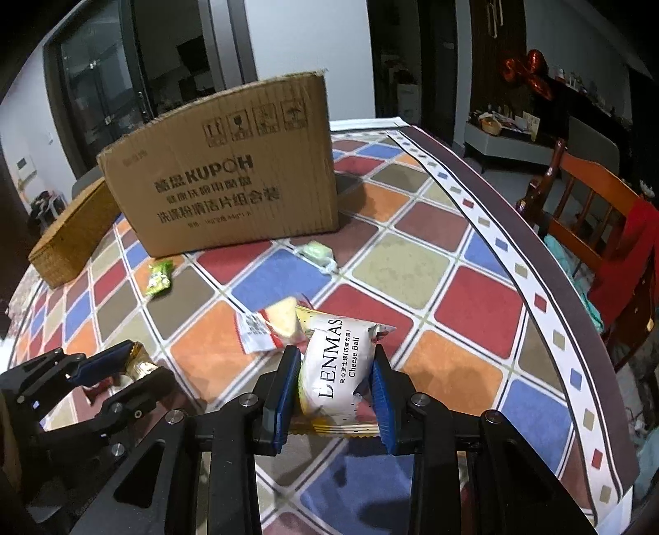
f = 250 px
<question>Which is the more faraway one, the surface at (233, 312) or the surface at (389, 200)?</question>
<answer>surface at (389, 200)</answer>
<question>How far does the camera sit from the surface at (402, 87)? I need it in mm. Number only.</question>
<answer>2447</answer>
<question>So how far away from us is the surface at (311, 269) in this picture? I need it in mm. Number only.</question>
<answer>217</answer>
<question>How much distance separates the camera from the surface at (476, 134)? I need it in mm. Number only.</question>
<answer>1665</answer>
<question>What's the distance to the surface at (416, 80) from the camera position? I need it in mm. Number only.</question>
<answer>2400</answer>
